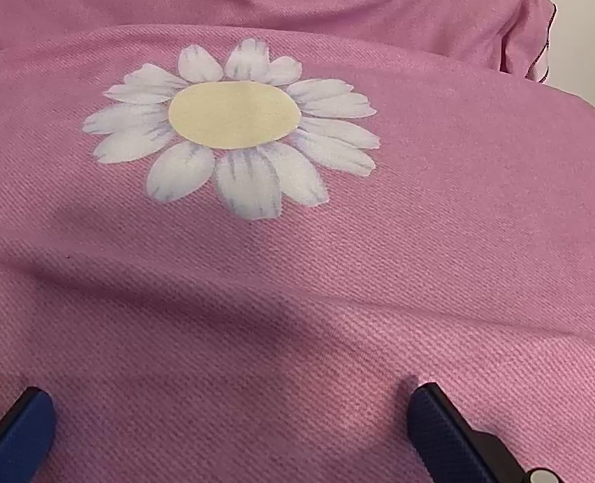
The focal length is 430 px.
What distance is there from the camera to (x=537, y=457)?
109 mm

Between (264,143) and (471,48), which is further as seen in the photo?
(471,48)

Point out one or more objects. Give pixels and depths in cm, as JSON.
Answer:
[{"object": "pink blanket", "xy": [226, 292], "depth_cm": 13.0}]

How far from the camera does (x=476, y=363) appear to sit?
126mm

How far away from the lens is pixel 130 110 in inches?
7.82

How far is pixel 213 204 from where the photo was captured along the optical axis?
16.2 centimetres

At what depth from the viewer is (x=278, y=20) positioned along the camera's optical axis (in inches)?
11.91

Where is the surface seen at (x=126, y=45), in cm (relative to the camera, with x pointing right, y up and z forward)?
(-9.9, 12.2, 23.1)

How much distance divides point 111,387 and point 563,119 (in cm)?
29.9

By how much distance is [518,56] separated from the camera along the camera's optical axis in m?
0.35

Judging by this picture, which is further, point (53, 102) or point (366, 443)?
point (53, 102)

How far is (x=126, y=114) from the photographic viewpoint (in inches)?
7.71

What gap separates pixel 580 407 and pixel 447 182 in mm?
110

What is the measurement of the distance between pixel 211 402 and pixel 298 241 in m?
0.07

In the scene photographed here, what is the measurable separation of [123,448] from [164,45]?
224mm

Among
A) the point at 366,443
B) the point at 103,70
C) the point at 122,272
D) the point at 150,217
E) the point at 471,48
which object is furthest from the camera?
the point at 471,48

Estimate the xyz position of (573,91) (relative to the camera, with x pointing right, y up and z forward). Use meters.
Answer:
(0.328, 0.177, 0.409)

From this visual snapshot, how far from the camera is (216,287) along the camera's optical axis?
5.18 inches
